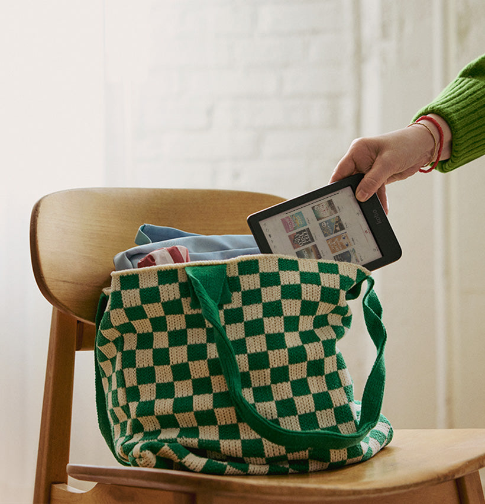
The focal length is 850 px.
<question>Estimate the distance between the camera and the e-reader at (329, 227).</question>
<answer>~1.004 m</answer>
<question>Under 0.5 m from the camera, the light blue folded cloth at (187, 240)?</question>
<answer>no</answer>
<question>Compared with the bag strap at (235, 378), is the red beaded bracelet at (440, 141) closer to the camera?</question>
<answer>no</answer>
<question>Is the camera closer to the checkered tote bag at (236, 366) than to the chair backrest at (113, 230)?</question>
<answer>yes</answer>
<question>Please tell me the depth of point (23, 206) as seen from the camera.</question>
<answer>~1.280 m</answer>
<question>what is distance of point (183, 402) to the camera</question>
<answer>~0.914 m</answer>
<question>From the camera, how far is point (245, 278)?</question>
<answer>~0.934 m</answer>
